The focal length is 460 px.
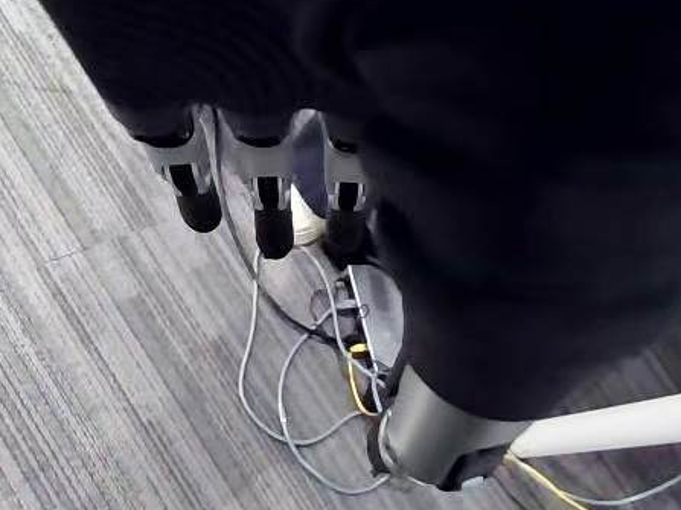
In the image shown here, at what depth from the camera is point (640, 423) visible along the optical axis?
581 mm

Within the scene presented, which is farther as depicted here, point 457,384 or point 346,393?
point 346,393

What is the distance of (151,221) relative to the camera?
662mm

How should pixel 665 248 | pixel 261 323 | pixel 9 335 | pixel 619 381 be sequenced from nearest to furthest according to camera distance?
pixel 665 248 < pixel 9 335 < pixel 261 323 < pixel 619 381

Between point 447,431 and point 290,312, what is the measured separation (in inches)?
24.54

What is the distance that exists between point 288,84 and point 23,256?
639 mm

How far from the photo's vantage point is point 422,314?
0.219 ft

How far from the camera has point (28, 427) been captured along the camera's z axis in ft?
1.60

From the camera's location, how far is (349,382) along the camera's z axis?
2.218 ft

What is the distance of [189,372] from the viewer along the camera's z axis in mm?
585

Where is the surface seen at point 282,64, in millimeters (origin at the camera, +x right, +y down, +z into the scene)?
(-8, -25, 65)

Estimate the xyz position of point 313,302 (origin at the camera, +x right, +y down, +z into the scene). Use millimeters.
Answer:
(-43, 75, 715)

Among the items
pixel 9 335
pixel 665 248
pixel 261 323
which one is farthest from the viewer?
pixel 261 323

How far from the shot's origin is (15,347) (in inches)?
20.52

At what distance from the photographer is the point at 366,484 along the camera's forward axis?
0.61 metres

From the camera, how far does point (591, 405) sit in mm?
898

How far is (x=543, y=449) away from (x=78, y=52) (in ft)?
2.59

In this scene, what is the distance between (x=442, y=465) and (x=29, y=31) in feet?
2.85

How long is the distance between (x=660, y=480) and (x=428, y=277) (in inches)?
43.66

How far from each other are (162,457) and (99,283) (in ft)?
0.78

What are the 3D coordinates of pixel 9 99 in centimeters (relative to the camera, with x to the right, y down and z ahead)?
(-45.6, -21.2, 65.7)

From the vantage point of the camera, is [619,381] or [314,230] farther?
[619,381]
